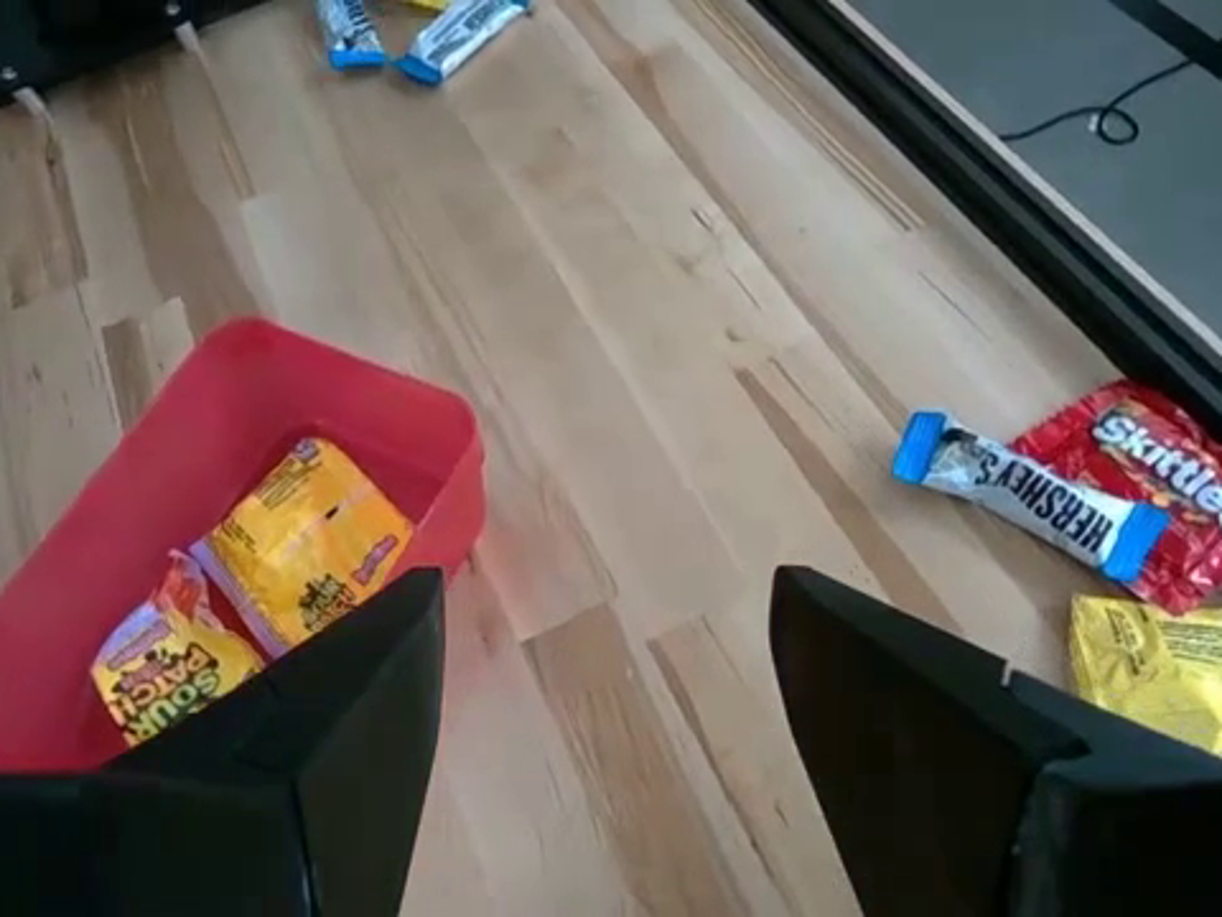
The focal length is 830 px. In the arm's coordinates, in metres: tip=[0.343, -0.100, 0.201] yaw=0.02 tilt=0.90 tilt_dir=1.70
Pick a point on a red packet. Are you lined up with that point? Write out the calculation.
Red packet: at (1123, 444)
Where the gripper would land if it went straight down: (657, 811)
Gap right in the picture ~ 0.189 m
Gap up in the picture ~ 0.126 m
Picture right, in the arm's axes = (cos(yaw), sin(yaw)) = (cos(0.02), sin(0.02)) = (1.000, 0.020)
Picture up, in the arm's axes = (-sin(yaw), cos(yaw)) = (-0.020, 1.000)
Move = gap right * picture right + gap up * picture up = 0.189 * (1.000, 0.020) + 0.126 * (-0.020, 1.000) = (0.186, 0.130) m
Target = tip + move = (0.343, -0.100) + (0.186, 0.130) = (0.529, 0.030) m
Distance to move = sqrt(0.186**2 + 0.130**2) = 0.227 m
Lined up (within 0.02 m)? 0.227 >= 0.02, so no
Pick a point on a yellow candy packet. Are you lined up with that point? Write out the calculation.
Yellow candy packet: at (174, 661)
Where the gripper would land if it went straight down: (657, 811)
Gap right in the picture ~ -0.176 m
Gap up in the picture ~ 0.052 m
Picture right, in the arm's axes = (cos(yaw), sin(yaw)) = (cos(0.02), sin(0.02)) = (1.000, 0.020)
Picture up, in the arm's axes = (-sin(yaw), cos(yaw)) = (-0.020, 1.000)
Move = gap right * picture right + gap up * picture up = -0.176 * (1.000, 0.020) + 0.052 * (-0.020, 1.000) = (-0.177, 0.048) m
Target = tip + move = (0.343, -0.100) + (-0.177, 0.048) = (0.166, -0.052) m
Distance to move = sqrt((-0.177)**2 + 0.048**2) = 0.183 m
Lined up (within 0.02 m)? 0.183 >= 0.02, so no
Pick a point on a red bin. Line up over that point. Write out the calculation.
Red bin: at (263, 390)
Where the gripper would land if it went straight down: (657, 811)
Gap right in the picture ~ -0.156 m
Gap up in the picture ~ 0.165 m
Picture right, in the arm's axes = (cos(yaw), sin(yaw)) = (cos(0.02), sin(0.02)) = (1.000, 0.020)
Picture up, in the arm's axes = (-sin(yaw), cos(yaw)) = (-0.020, 1.000)
Move = gap right * picture right + gap up * picture up = -0.156 * (1.000, 0.020) + 0.165 * (-0.020, 1.000) = (-0.159, 0.162) m
Target = tip + move = (0.343, -0.100) + (-0.159, 0.162) = (0.184, 0.062) m
Distance to move = sqrt((-0.159)**2 + 0.162**2) = 0.227 m
Lined up before the move (within 0.02 m)? 0.227 >= 0.02, so no
